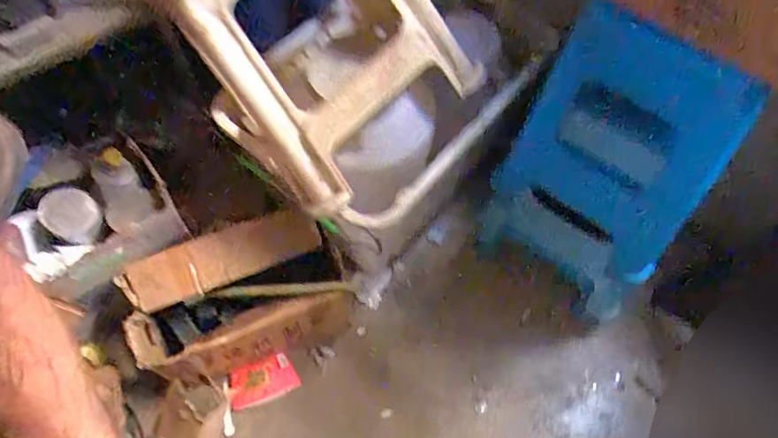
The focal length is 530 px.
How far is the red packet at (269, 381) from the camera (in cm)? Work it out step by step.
Endpoints: (228, 395), (295, 370)
Physical size ≈ 15.6 cm
Size in the image = √((295 − 228)² + (395 − 370)²) = 72 px
Depth = focal length × physical size / size in the image = 530 × 15.6 / 72 = 114.8 cm
